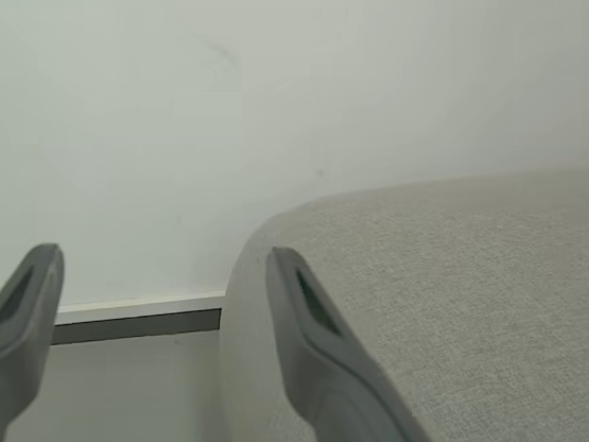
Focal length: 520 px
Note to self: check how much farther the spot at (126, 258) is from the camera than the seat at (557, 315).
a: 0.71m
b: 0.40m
b: 0.40m

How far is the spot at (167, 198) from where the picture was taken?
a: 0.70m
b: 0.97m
a: 0.70m

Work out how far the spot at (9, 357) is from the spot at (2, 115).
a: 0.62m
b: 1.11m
a: 0.62m

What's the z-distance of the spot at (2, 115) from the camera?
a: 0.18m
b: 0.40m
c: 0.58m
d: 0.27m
c: 0.58m

